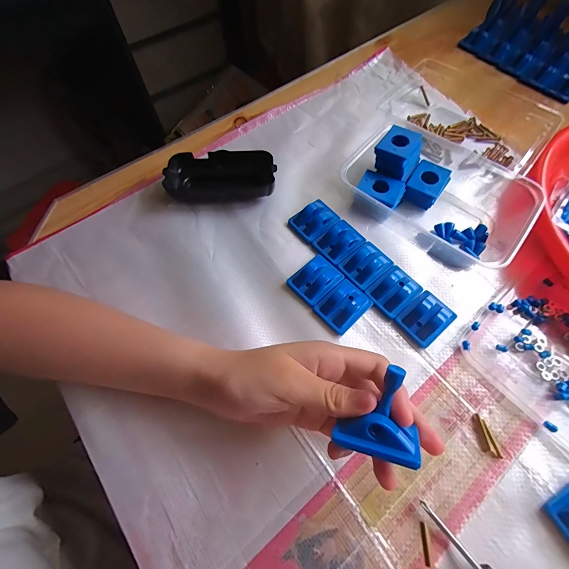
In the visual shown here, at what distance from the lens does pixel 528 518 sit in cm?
19.7

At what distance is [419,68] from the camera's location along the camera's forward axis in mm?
368

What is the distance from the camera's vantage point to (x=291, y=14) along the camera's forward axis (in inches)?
34.77

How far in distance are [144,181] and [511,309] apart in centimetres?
38.8

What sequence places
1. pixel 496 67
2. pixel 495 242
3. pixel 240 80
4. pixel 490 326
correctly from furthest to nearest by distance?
pixel 240 80 > pixel 496 67 > pixel 495 242 > pixel 490 326

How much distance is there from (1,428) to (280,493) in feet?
0.891

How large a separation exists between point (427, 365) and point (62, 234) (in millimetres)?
365

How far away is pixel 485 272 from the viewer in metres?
0.279

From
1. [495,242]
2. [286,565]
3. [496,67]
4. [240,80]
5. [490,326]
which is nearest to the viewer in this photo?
[286,565]

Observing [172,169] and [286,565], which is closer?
[286,565]

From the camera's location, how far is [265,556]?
7.41 inches

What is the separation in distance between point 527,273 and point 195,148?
14.82 inches

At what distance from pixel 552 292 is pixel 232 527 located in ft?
1.059

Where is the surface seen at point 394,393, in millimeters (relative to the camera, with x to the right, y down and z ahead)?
(59, 58, 157)

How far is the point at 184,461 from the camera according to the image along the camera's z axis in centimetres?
20.8

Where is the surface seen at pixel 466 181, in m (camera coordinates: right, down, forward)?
(0.203, -0.115, 0.328)

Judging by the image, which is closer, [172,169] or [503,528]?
[503,528]

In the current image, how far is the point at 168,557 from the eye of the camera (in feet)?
0.615

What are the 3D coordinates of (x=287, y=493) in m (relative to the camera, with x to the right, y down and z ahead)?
(0.002, 0.145, 0.203)

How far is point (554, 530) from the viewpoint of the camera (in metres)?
0.192

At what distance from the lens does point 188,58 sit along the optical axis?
0.979 m

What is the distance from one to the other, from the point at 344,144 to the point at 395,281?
0.191 meters

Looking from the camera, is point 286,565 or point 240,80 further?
point 240,80
